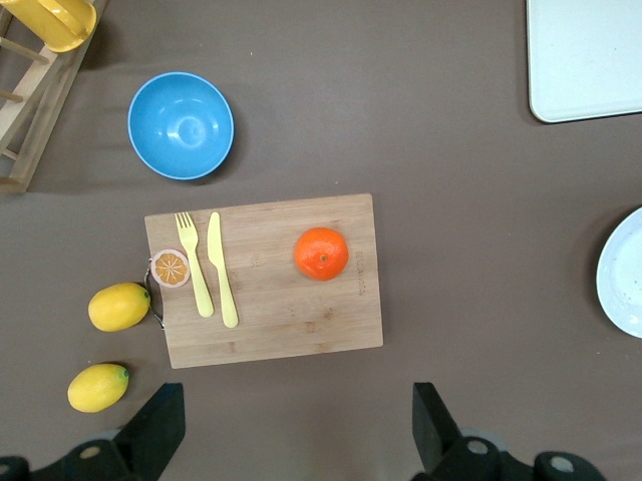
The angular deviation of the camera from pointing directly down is 9°.
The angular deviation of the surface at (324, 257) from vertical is 80°.
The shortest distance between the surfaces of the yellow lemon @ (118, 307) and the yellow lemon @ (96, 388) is 0.064 meters.
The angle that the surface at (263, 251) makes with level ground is 1°.
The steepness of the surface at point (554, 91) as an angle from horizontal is 0°.
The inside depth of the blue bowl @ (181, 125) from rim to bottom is 0.041 meters.
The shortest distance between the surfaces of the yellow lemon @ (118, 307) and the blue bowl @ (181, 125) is 0.160 meters.
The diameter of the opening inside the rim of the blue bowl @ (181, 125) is 0.125 meters.
